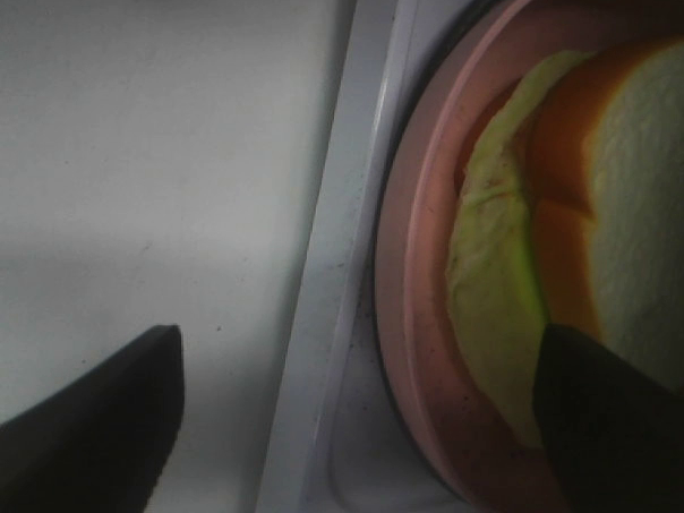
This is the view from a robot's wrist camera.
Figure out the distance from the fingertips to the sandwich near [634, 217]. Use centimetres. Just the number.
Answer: 12.3
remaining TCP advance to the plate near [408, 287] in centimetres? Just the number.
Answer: 3.9
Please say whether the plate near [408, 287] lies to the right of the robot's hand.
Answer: Yes.
